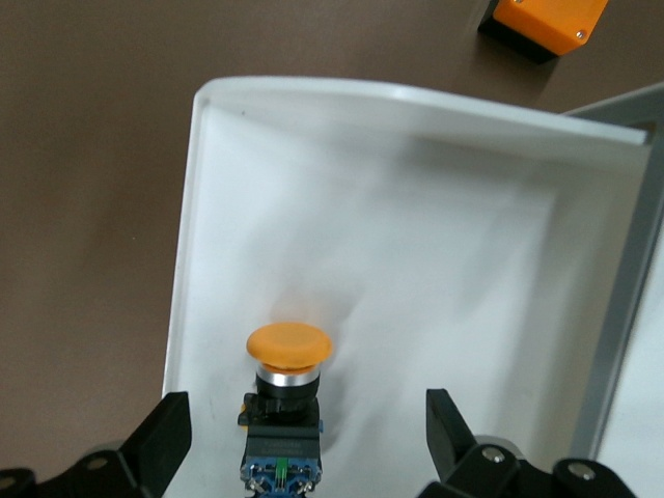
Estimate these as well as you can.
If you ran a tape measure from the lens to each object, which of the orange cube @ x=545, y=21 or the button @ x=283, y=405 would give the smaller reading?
The button.
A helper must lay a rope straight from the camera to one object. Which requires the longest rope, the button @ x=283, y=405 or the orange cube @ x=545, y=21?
The orange cube.
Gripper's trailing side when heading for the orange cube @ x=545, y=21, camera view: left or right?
Left.
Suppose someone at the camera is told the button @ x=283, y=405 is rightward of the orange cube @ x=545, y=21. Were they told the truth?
No.
